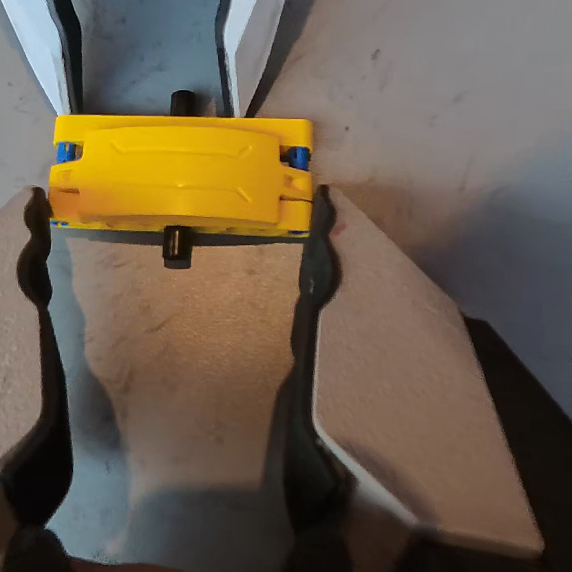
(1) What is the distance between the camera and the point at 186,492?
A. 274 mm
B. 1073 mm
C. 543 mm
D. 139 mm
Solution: D
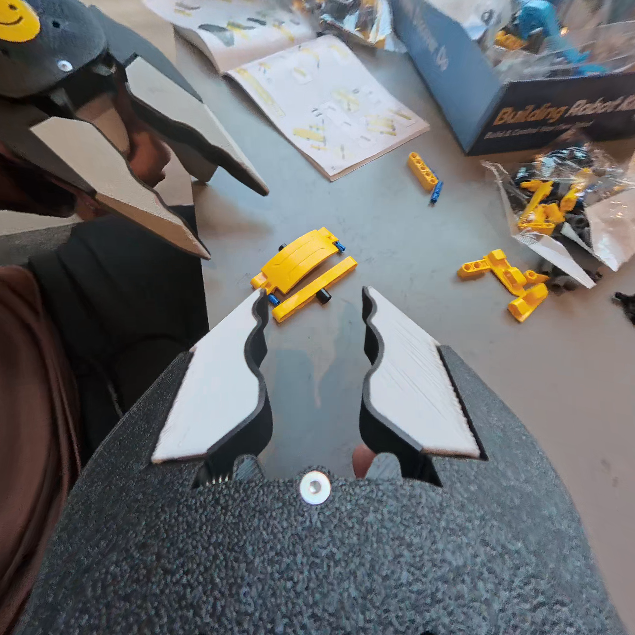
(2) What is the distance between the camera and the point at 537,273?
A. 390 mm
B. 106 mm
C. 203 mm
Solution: C
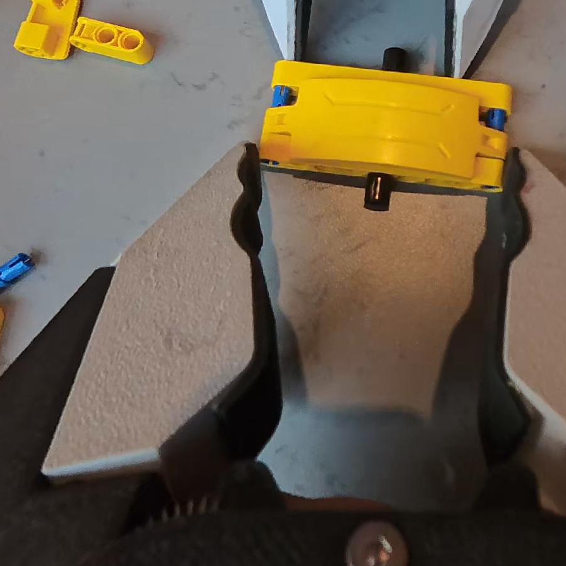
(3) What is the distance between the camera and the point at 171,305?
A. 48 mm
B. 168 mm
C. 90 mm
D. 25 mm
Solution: C
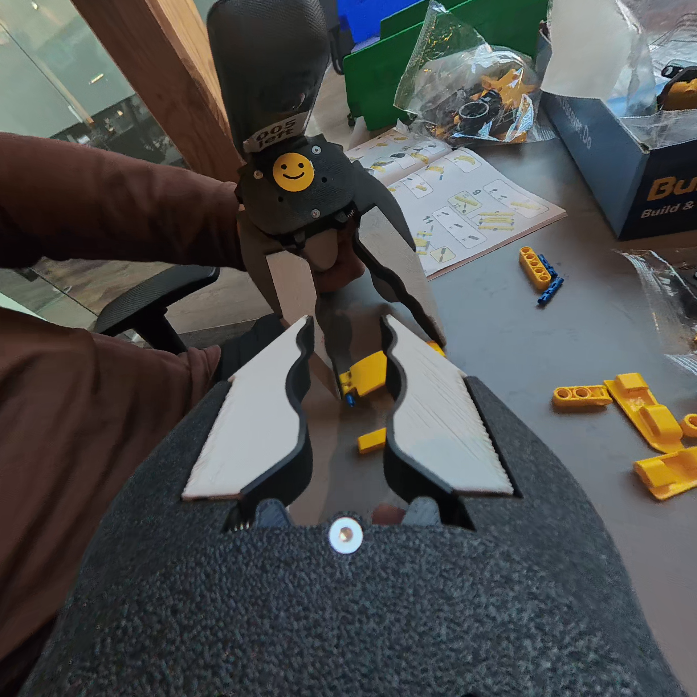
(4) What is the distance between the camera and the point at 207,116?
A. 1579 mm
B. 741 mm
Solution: B
